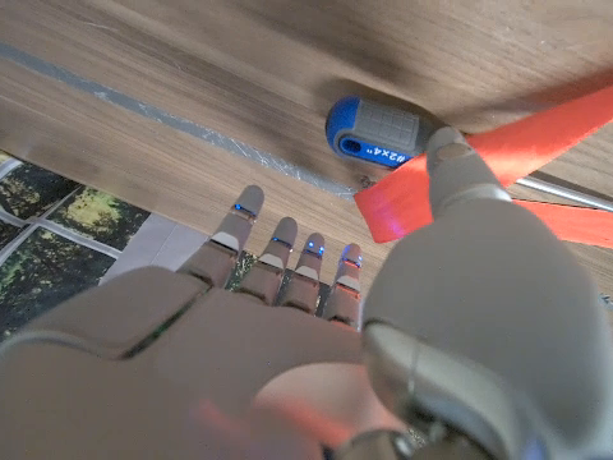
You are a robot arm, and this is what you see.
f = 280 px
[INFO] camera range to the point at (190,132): 0.282 m
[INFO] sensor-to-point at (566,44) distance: 0.118 m
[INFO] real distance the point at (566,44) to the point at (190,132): 0.277 m
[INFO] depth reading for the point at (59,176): 0.549 m
